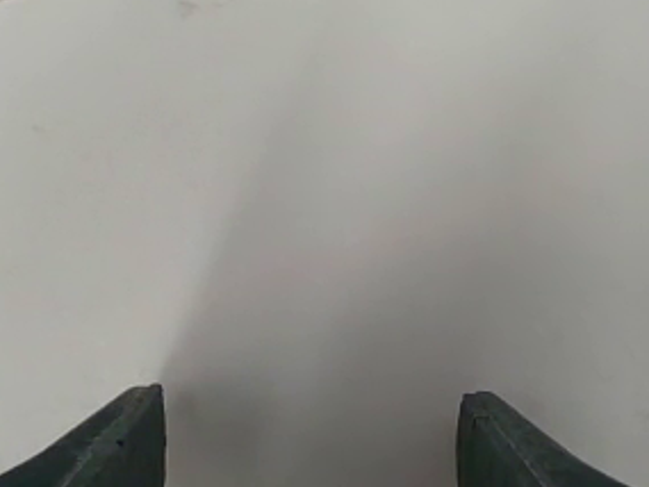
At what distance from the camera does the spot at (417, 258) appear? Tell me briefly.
Roughly 0.157 meters.

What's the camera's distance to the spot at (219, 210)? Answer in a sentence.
Its depth is about 0.161 meters.

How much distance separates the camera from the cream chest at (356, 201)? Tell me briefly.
0.160 meters from the camera.

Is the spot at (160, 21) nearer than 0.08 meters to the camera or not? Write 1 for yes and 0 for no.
0

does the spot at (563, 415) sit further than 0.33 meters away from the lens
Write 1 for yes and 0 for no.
0

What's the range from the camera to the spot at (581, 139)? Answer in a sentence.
That's 0.160 meters.

